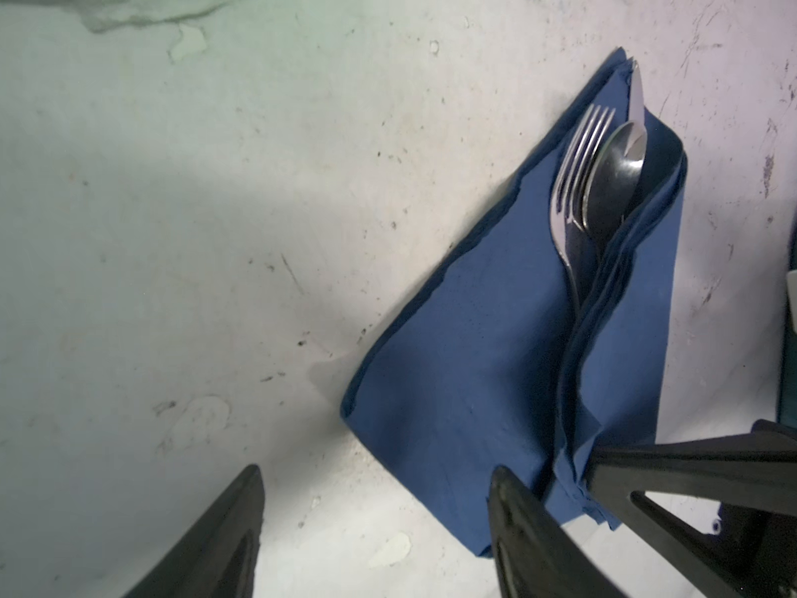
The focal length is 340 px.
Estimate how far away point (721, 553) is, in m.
0.141
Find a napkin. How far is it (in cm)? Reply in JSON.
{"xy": [483, 384], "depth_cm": 13.5}
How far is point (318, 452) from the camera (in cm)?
11.0
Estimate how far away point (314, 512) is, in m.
0.111
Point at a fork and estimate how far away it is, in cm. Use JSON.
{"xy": [570, 237], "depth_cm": 14.9}
